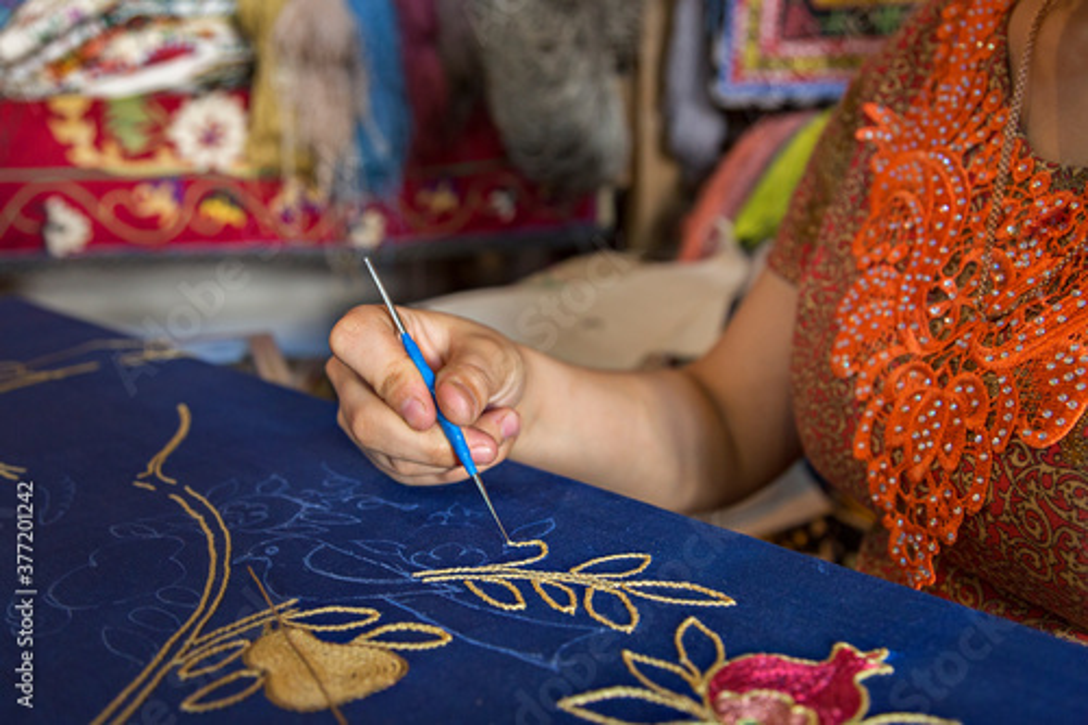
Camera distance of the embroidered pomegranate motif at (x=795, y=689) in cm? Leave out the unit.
53.1
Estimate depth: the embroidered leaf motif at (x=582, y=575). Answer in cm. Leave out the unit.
60.2
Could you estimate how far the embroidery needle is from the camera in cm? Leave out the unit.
68.9
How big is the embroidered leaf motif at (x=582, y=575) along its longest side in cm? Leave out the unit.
12.6
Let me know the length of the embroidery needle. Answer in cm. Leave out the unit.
14.3
